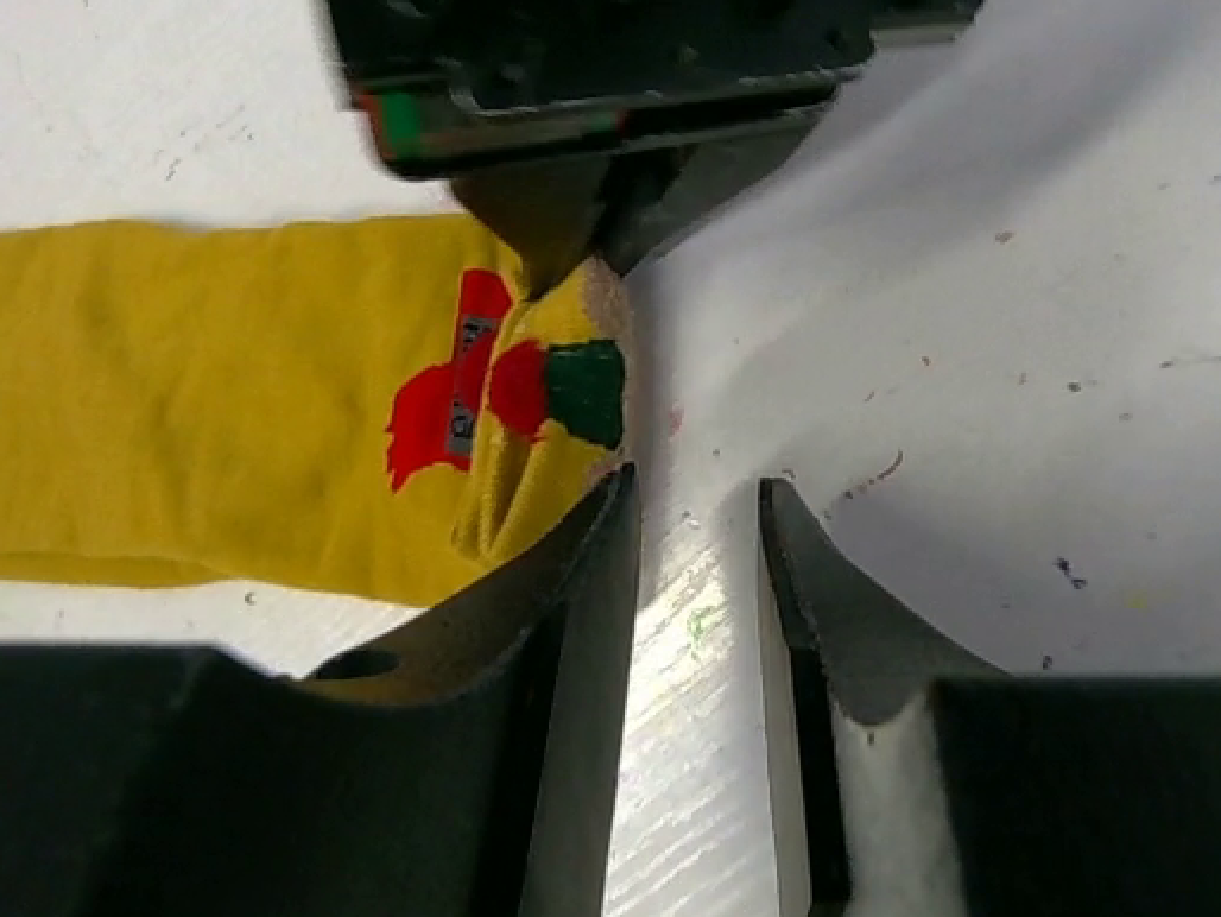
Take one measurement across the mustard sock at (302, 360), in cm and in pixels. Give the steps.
Actual size ≈ 8.1 cm
Edge pixels: (302, 224), (302, 585)
Apparent size = 585 - 224 = 361 px
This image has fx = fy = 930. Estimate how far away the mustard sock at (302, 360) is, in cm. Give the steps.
Depth = focal length · actual size / apparent size = 930 · 8.1 / 361 = 20.9 cm
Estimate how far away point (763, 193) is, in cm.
19.3
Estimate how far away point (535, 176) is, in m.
0.12
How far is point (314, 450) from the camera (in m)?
0.20
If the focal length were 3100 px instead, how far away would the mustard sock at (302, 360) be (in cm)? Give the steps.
Depth = focal length · actual size / apparent size = 3100 · 8.1 / 361 = 69.6 cm
